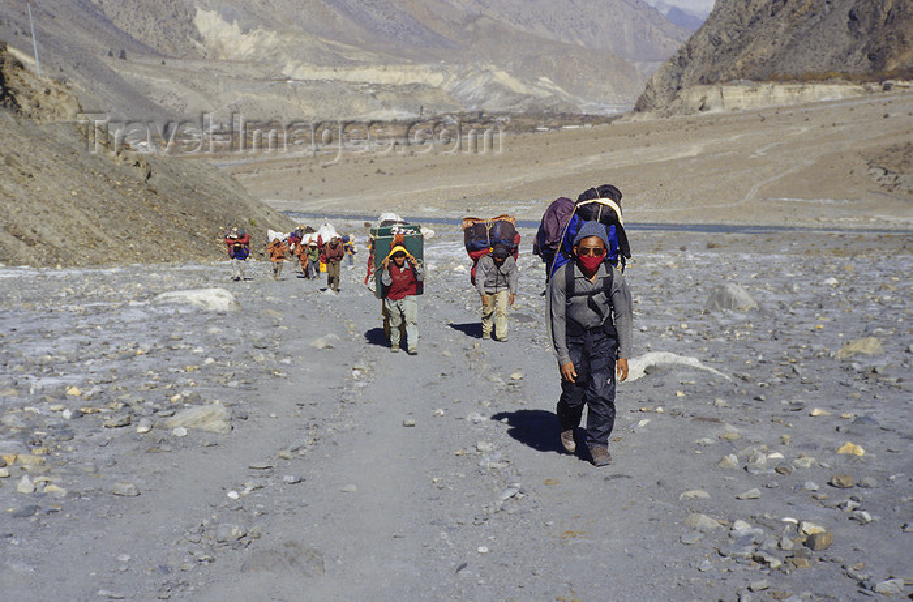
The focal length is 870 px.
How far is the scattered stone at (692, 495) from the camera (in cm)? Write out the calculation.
Endpoints: (679, 495), (709, 495)
Physical size ≈ 25.0 cm
Size in pixels = 709 - 679 = 30 px
Depth = focal length × physical size / size in pixels = 870 × 25.0 / 30 = 725.0 cm
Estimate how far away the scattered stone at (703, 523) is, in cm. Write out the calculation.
Endpoints: (685, 518), (721, 527)
Physical size ≈ 27.2 cm
Size in pixels = √((721 - 685)² + (527 - 518)²) = 37 px
Depth = focal length × physical size / size in pixels = 870 × 27.2 / 37 = 639.6 cm
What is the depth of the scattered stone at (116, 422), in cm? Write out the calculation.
Endpoints: (103, 424), (131, 419)
Physical size ≈ 29.1 cm
Size in pixels = √((131 - 103)² + (424 - 419)²) = 28 px
Depth = focal length × physical size / size in pixels = 870 × 29.1 / 28 = 904.2 cm
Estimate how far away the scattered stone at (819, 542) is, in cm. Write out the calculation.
Endpoints: (804, 544), (833, 539)
Physical size ≈ 19.9 cm
Size in pixels = √((833 - 804)² + (544 - 539)²) = 29 px
Depth = focal length × physical size / size in pixels = 870 × 19.9 / 29 = 597.0 cm
